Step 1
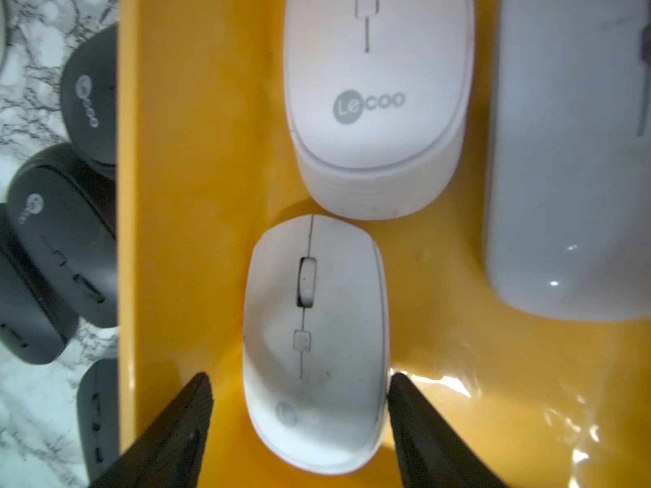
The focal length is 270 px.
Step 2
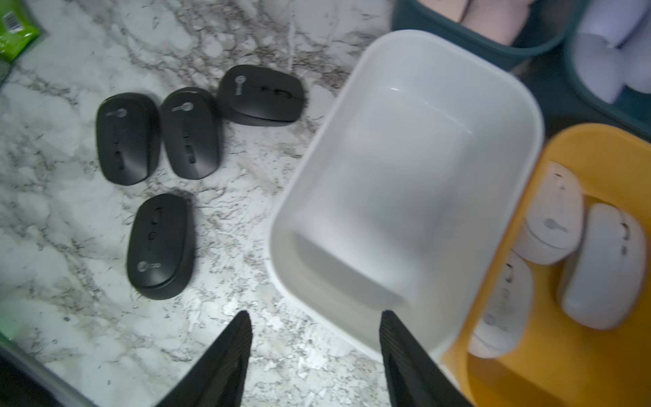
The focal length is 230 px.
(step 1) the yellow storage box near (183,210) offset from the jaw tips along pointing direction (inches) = 0.6
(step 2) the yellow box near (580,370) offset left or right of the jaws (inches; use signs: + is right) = 10.0
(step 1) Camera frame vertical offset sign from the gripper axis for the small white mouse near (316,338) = up
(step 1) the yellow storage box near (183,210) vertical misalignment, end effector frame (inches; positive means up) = 2.3
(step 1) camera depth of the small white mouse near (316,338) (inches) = 3.6
